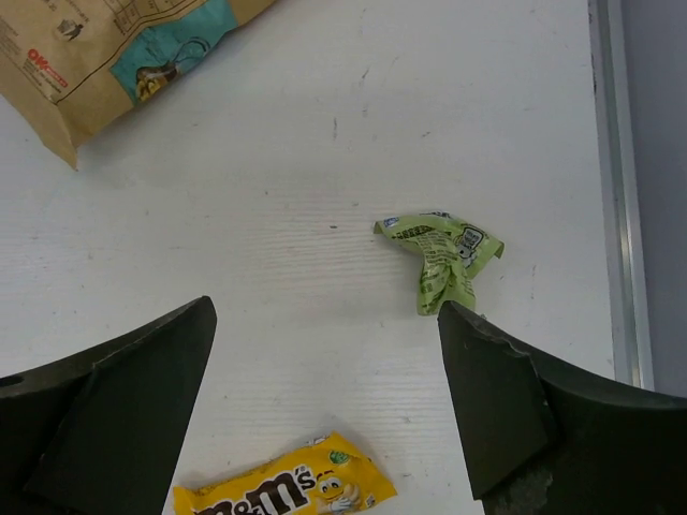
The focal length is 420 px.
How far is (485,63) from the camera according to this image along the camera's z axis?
29.9cm

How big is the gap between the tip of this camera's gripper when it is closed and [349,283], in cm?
13.7

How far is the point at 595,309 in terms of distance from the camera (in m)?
0.290

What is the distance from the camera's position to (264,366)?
281 mm

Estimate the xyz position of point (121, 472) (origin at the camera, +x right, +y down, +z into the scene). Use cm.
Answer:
(-4.7, 4.4, 8.9)

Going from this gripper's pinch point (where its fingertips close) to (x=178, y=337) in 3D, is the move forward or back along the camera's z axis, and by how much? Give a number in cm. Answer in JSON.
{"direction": "back", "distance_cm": 3.1}

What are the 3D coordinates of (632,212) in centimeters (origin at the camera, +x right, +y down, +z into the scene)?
(21.2, -3.7, 30.5)

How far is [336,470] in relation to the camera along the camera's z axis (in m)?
0.254

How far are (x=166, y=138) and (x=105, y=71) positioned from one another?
0.061 meters

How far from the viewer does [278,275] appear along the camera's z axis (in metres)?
0.285

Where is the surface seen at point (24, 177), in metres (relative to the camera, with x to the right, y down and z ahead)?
(-0.218, -0.059, 0.284)

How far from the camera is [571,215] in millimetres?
294

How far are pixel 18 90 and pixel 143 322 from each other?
15.1cm

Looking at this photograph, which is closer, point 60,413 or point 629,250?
point 60,413

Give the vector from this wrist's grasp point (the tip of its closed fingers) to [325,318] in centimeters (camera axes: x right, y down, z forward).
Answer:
(-0.6, 2.0, 13.5)

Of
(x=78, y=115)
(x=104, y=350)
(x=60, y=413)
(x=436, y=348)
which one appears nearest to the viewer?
(x=60, y=413)

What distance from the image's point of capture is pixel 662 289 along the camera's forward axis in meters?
0.300

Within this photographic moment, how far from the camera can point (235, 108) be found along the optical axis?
29.1 centimetres

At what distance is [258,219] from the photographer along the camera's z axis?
0.287 metres

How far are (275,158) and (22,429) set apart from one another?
24.9 centimetres

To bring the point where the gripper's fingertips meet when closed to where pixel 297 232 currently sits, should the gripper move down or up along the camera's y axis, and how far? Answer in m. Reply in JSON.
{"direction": "up", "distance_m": 0.038}

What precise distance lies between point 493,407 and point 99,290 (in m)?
0.271

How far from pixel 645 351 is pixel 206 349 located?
30.7 centimetres

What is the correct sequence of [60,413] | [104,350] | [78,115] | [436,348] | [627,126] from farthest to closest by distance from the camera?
[627,126] > [436,348] > [78,115] > [104,350] > [60,413]

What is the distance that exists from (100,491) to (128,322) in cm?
22.1

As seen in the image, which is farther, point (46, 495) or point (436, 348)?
point (436, 348)
